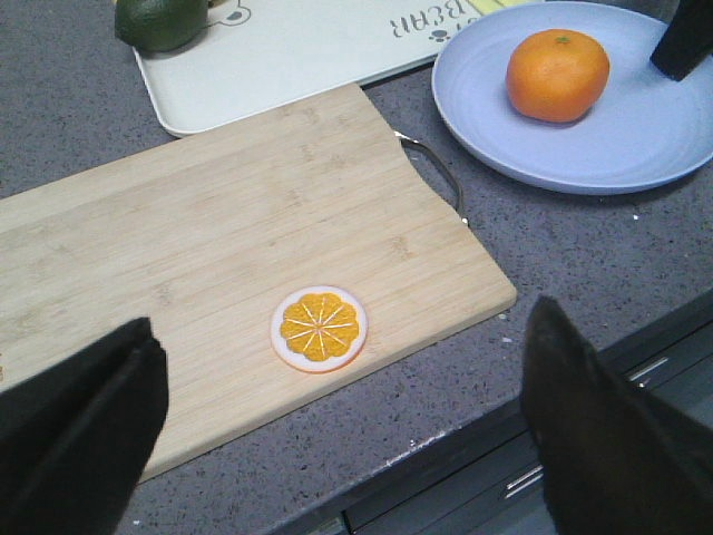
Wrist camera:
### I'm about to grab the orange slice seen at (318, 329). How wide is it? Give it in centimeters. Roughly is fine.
6

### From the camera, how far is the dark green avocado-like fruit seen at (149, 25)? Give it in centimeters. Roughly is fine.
49

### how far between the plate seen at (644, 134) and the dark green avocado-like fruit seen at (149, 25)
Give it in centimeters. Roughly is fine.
43

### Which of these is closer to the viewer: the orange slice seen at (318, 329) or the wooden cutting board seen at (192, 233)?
orange slice

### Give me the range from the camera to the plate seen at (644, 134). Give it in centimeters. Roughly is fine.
43

